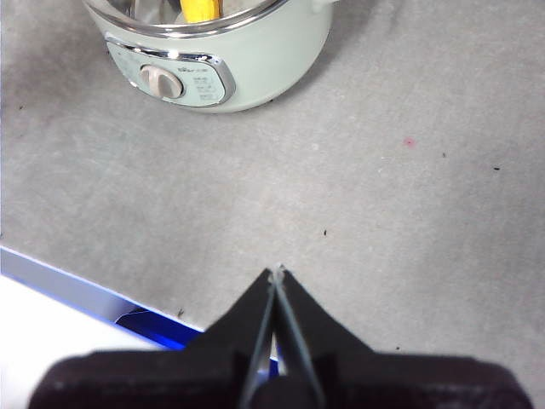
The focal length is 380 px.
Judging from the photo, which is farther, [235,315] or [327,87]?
[327,87]

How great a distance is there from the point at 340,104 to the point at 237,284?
0.226m

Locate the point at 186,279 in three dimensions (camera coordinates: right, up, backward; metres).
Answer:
(-0.094, -0.076, -0.385)

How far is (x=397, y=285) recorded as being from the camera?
36.9 cm

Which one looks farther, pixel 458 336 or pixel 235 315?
pixel 458 336

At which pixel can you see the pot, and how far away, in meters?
(214,60), 0.329 meters

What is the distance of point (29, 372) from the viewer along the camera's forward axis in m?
0.372

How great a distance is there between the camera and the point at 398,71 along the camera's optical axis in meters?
0.436

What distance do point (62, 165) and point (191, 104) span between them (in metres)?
0.171

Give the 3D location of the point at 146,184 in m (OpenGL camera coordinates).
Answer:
(-0.145, 0.020, -0.417)

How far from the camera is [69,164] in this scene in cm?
43.0

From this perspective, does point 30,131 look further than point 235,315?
Yes

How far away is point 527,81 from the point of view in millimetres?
420

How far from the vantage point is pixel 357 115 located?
42.4 centimetres

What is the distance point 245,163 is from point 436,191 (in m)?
0.201

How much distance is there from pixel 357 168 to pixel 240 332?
34.0 centimetres

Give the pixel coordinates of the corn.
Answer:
(200, 9)

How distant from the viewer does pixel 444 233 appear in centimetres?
38.0

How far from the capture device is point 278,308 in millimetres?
110
